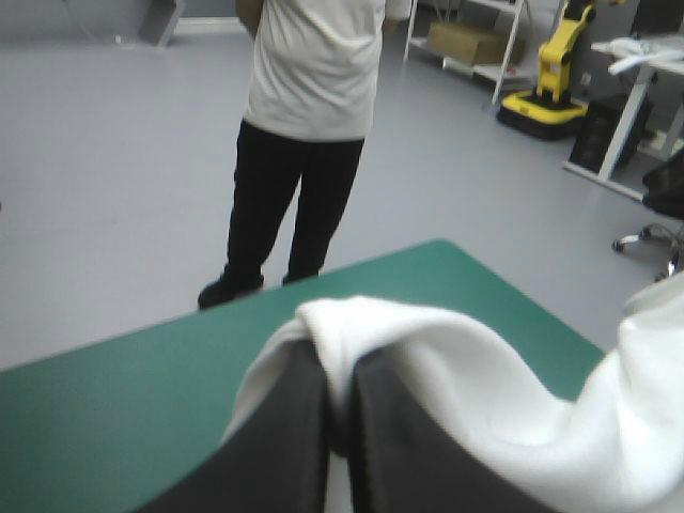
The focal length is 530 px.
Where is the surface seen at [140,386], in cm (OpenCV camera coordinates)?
(-27.3, 21.7, 73.9)

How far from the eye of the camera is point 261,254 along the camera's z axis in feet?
6.129

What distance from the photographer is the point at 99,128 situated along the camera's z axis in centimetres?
320.6

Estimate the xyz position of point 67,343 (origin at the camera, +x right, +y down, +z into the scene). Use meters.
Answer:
(-0.906, 0.382, 1.794)

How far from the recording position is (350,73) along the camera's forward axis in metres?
1.385

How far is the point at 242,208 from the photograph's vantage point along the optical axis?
170.4 cm

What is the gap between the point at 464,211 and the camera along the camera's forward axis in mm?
2812

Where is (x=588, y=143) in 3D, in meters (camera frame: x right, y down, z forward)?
(1.584, -0.548, 3.369)

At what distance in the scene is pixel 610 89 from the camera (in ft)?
11.895

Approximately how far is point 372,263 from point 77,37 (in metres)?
4.477

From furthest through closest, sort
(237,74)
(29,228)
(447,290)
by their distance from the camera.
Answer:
(237,74), (29,228), (447,290)

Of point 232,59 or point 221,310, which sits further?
point 232,59

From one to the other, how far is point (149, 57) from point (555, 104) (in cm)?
323.6

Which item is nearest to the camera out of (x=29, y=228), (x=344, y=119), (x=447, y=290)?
(x=447, y=290)

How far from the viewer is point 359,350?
0.337ft

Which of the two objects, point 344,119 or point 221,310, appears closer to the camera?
point 221,310

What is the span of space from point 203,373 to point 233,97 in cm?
339.5

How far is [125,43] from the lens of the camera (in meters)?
4.688

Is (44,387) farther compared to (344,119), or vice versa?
(344,119)

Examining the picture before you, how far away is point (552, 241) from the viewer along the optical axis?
2661 mm

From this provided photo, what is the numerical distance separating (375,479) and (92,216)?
262.1cm

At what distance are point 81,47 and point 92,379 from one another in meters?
4.475

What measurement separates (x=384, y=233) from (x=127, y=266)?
1151 millimetres
